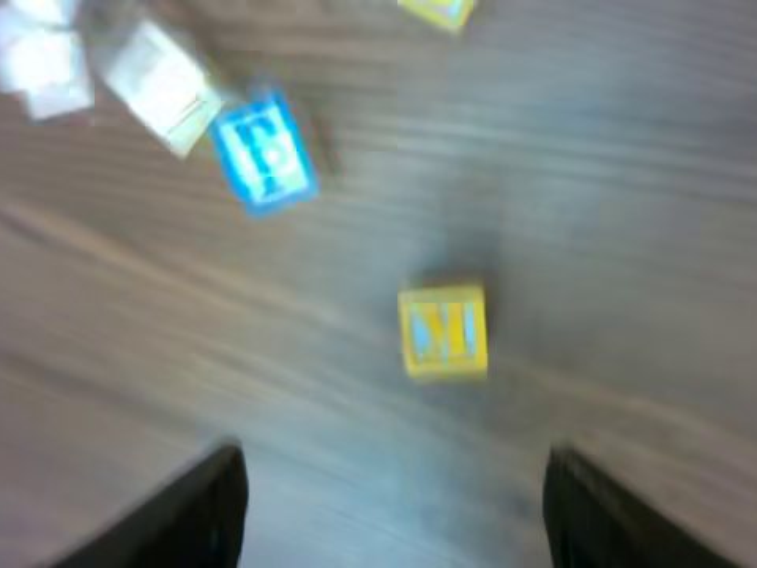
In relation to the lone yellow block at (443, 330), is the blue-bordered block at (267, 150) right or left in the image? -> Left.
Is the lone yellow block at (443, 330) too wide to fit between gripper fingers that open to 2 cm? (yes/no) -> Yes.
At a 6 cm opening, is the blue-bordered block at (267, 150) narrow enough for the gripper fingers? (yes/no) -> Yes.
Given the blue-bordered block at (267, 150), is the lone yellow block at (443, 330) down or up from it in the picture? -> Down.
